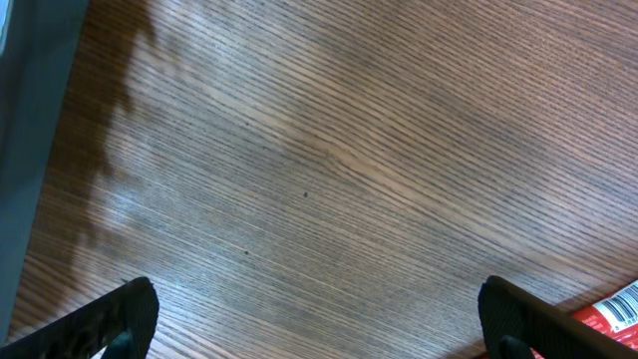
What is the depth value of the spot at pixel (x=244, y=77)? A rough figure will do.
16 cm
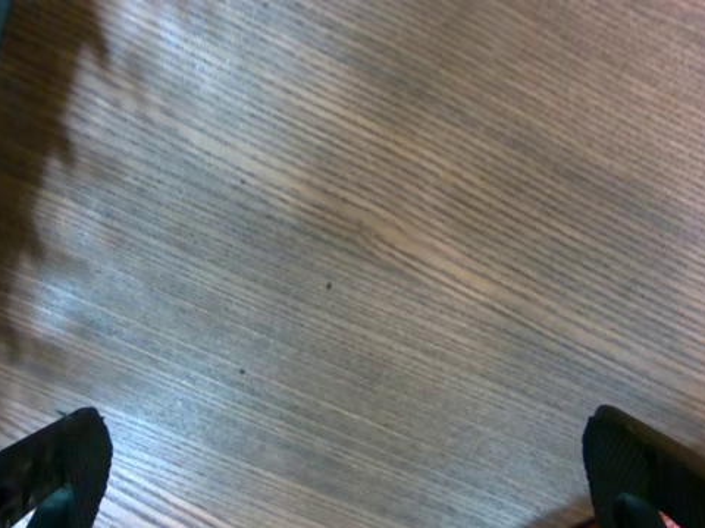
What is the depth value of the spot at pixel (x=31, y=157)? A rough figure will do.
16 cm
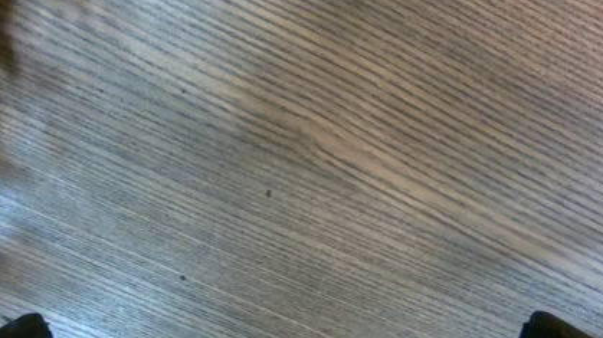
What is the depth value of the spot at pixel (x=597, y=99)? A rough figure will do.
15 cm
